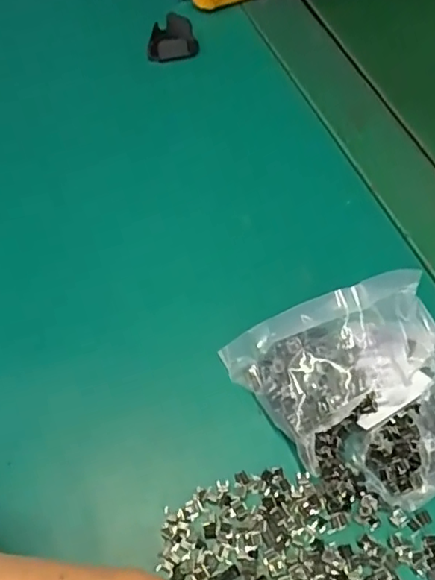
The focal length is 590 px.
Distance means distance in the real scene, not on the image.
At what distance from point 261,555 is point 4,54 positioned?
75.9 centimetres

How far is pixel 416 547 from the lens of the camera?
285 millimetres

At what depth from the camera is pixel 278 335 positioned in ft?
1.06

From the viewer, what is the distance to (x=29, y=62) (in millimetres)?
855

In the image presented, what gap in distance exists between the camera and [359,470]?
0.30 metres

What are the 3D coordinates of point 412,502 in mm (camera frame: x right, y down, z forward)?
(98, 108, 289)

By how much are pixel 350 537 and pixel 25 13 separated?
2.353 feet

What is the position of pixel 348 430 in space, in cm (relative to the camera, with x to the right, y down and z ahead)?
(6.9, 7.5, 30.6)

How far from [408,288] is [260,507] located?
0.432 feet

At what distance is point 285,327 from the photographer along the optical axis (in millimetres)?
320

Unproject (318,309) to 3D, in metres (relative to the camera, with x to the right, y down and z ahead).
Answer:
(0.053, 0.011, 0.310)

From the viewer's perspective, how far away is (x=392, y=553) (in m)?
0.28

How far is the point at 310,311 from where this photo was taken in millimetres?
312

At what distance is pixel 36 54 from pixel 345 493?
2.498ft

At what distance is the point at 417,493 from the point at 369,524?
2.9 centimetres

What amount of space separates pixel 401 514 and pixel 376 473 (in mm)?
24

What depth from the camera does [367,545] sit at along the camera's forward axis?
0.931 feet

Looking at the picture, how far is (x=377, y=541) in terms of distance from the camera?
28.5cm
